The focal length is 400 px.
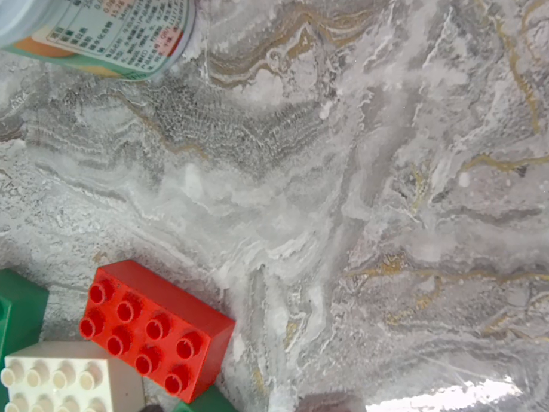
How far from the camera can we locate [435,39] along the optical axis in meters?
0.147

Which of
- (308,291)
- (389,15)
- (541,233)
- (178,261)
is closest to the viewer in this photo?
(541,233)

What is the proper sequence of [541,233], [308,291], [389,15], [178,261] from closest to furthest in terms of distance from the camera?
[541,233]
[389,15]
[308,291]
[178,261]

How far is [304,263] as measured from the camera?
178 millimetres

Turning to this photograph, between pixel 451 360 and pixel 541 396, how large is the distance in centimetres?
3.5

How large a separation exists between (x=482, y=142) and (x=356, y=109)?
5.2 cm

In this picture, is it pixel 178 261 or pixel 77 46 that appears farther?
pixel 178 261

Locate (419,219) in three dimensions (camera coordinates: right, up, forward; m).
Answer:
(0.059, -0.005, 0.154)

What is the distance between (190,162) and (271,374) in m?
0.099

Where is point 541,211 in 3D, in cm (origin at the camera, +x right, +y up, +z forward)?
(9.9, -0.2, 13.3)

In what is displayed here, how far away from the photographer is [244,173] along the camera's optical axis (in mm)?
189

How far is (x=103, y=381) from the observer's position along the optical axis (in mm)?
207

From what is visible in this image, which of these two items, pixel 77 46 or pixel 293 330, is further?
pixel 293 330

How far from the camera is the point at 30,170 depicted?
0.807ft

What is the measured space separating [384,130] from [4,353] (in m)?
0.215

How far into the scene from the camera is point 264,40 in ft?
0.588

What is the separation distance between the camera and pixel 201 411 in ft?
0.616

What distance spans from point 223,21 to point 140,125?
0.062 m

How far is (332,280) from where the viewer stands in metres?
0.173

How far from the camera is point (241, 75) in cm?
18.5

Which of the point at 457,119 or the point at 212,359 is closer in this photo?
the point at 457,119

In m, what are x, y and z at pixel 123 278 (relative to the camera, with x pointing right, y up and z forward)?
(-0.065, -0.031, 0.201)

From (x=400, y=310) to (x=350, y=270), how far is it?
2.6 cm
